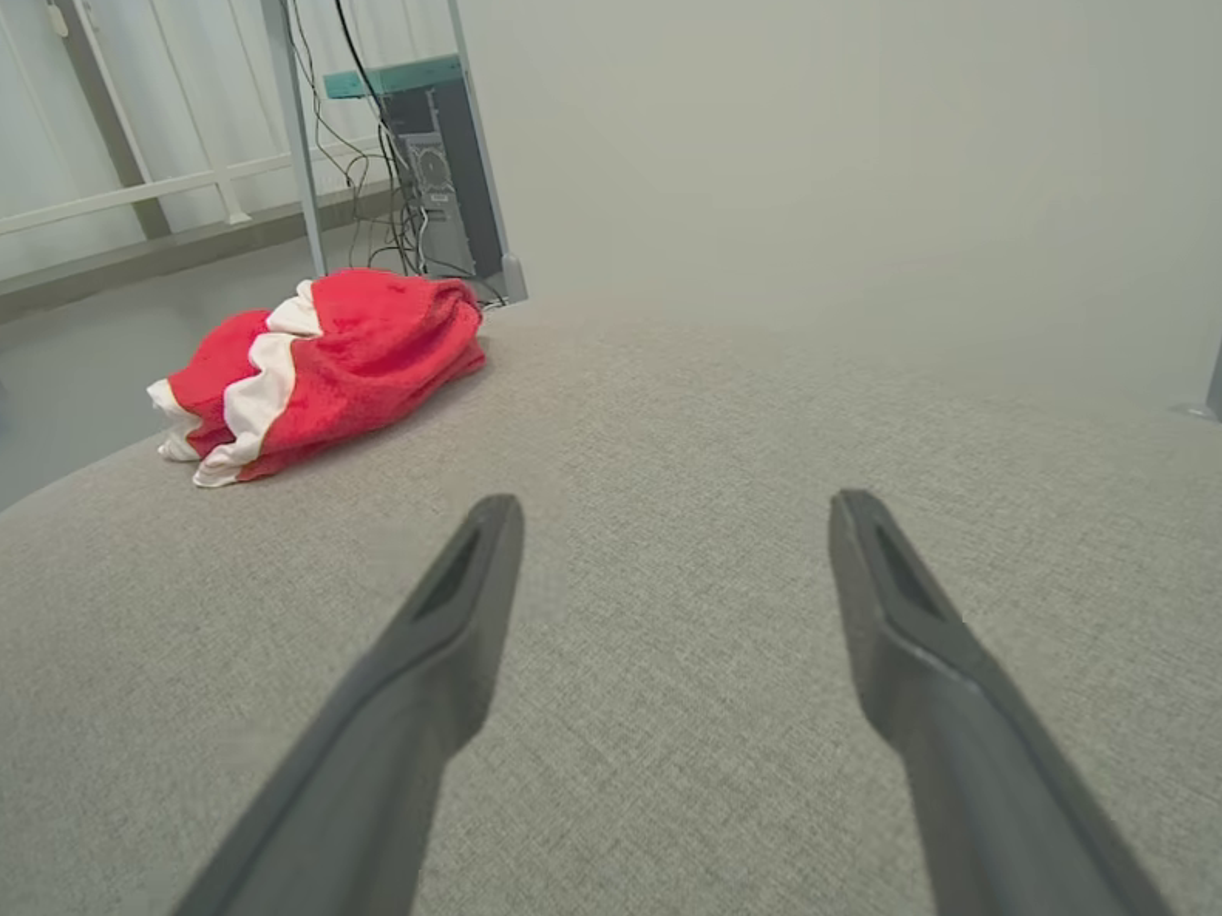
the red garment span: 0.17 m
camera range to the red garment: 0.39 m
